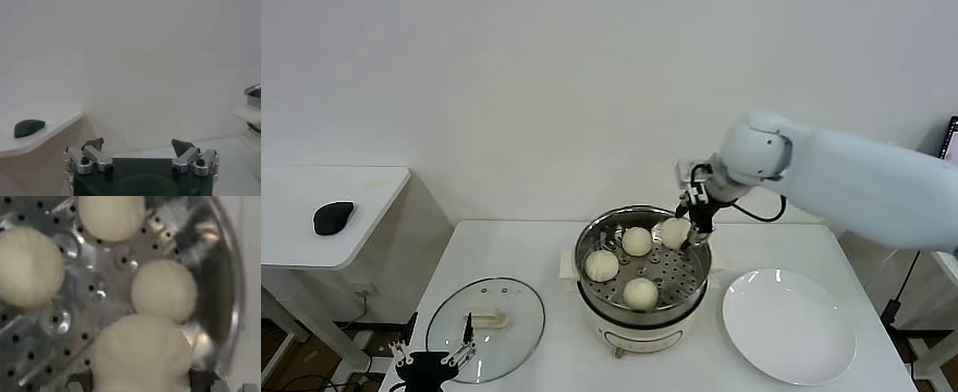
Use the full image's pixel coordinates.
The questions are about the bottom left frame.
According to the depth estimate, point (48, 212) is 0.35 meters from the camera.
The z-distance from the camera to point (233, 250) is 0.35 meters.
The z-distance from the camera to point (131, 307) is 0.37 meters.
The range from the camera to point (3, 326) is 0.31 meters.
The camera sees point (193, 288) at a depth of 0.35 meters.
